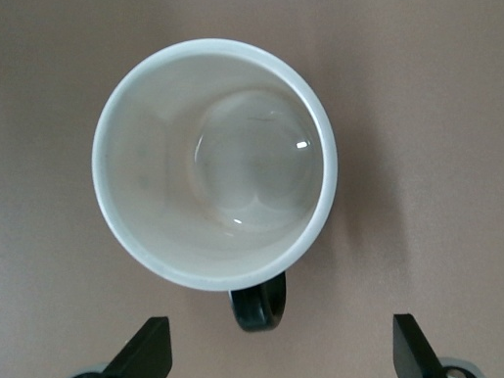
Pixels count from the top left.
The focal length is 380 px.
Prompt: Any idea how wide the cup is?
Response: roughly 9.4 cm

Prompt: Report the depth value at the cup.
Response: roughly 22.8 cm

